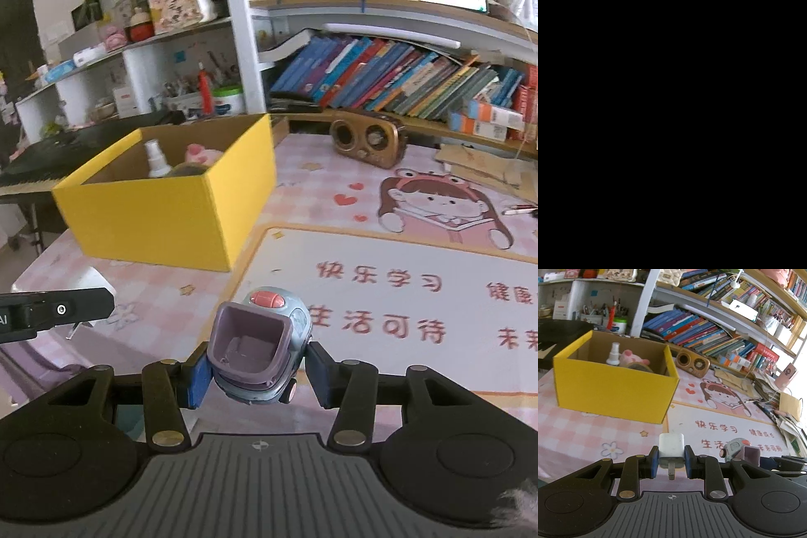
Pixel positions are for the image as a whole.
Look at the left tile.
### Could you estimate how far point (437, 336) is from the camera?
Roughly 9.9 in.

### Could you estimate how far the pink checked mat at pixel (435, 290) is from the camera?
Roughly 11.4 in.

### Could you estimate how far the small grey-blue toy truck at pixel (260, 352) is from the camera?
Roughly 4.9 in.

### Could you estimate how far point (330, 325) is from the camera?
Roughly 10.8 in.

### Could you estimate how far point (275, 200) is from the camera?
Roughly 17.5 in.

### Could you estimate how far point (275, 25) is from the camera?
Roughly 28.1 in.

